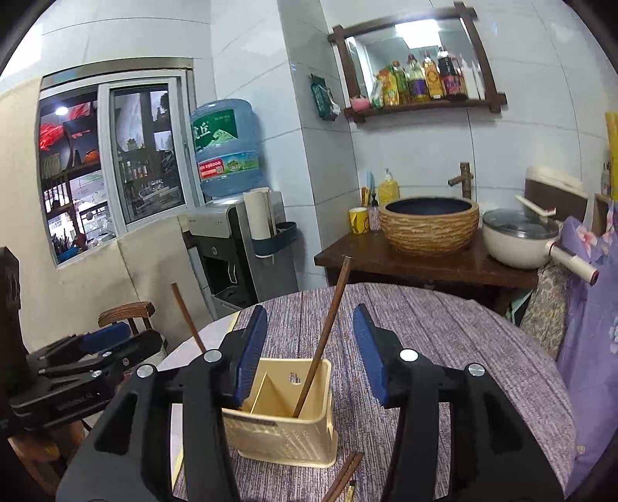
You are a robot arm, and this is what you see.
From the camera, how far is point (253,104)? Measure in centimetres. Maybe 87 cm.
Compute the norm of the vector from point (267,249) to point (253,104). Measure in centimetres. roughly 63 cm
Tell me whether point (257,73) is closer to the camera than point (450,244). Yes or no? no
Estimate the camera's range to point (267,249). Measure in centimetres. Roughly 82 cm from the viewpoint.
